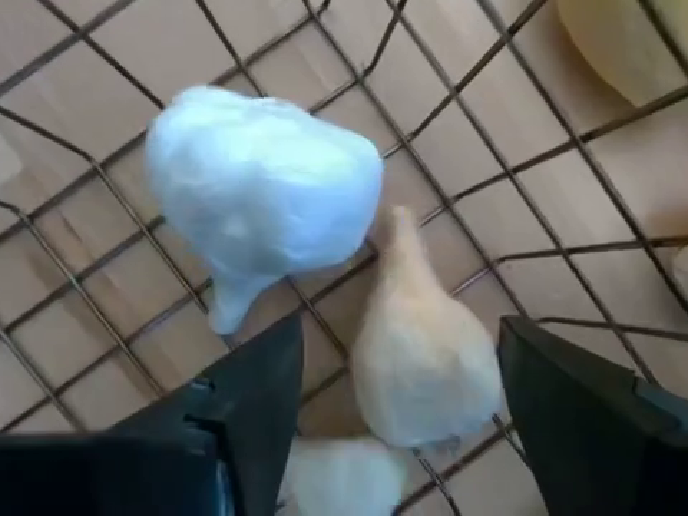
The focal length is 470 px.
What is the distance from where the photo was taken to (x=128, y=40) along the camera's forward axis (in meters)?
0.154

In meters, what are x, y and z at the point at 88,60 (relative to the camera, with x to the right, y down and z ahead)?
(-0.084, -0.065, 0.155)

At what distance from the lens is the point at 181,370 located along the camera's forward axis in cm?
16.0

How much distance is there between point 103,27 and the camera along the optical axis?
154mm

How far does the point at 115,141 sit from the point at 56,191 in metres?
0.026

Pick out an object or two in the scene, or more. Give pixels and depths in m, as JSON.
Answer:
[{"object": "garlic bulb", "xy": [261, 194], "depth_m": 0.098}]

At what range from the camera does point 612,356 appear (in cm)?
15.6

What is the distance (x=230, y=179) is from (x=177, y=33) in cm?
8.6

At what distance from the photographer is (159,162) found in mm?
103

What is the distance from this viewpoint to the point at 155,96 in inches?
5.94

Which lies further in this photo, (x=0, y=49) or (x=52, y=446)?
(x=0, y=49)

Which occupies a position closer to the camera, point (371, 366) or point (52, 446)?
point (52, 446)

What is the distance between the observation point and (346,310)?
15.7 cm

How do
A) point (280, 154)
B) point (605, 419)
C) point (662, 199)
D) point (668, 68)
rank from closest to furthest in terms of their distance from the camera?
1. point (605, 419)
2. point (280, 154)
3. point (668, 68)
4. point (662, 199)

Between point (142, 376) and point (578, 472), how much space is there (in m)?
0.136

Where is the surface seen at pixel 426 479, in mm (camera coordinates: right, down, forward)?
(29, 77, 159)

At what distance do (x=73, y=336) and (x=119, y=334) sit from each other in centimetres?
1.5

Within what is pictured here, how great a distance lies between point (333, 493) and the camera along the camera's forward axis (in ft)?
0.463
